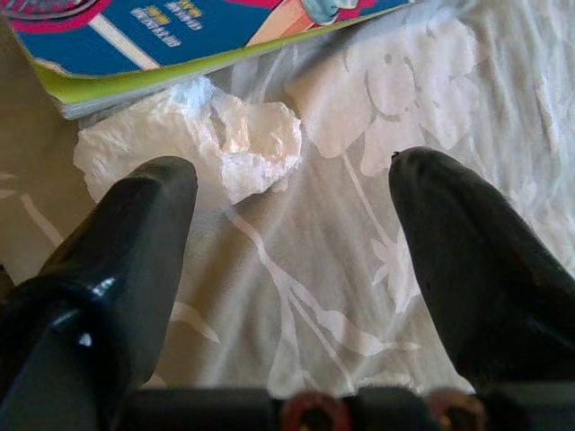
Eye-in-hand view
Operator: Estimate the distance from the camera to the point at [279, 148].
Robot: 149 millimetres
Operator: Looking at this photo, what's the depth of the point at [375, 286]?
Robot: 190 millimetres
Operator: Find out if the point at [230, 374] is farther than 230 millimetres from the camera
Return a boolean.
Robot: False
Operator: Compute the depth of the point at [127, 72] in camera coordinates.
Robot: 107 millimetres
Operator: Which is at a greater distance from the camera, the point at [367, 162] or the point at [516, 171]?
Robot: The point at [516, 171]
Operator: What is the distance between the camera and the point at [347, 144]?
Robot: 179 millimetres
Operator: How much distance lies between the point at [516, 171] and the point at [279, 148], point to point?
Robot: 185 millimetres
